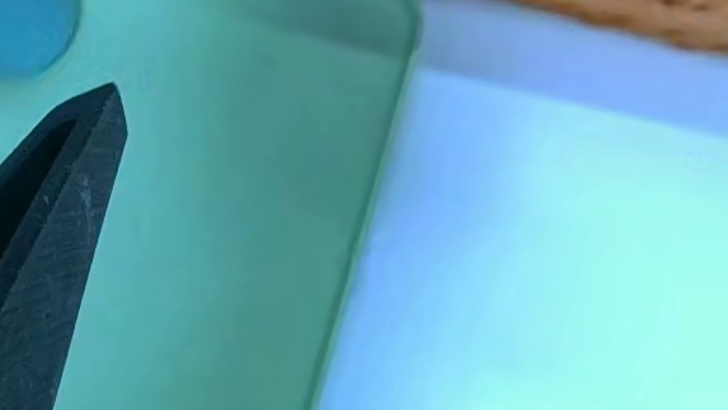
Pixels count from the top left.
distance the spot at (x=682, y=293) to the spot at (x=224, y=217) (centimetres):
21.1
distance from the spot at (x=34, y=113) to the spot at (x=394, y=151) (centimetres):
17.9
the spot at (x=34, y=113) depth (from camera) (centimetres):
40.6
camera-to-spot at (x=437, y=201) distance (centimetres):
38.5
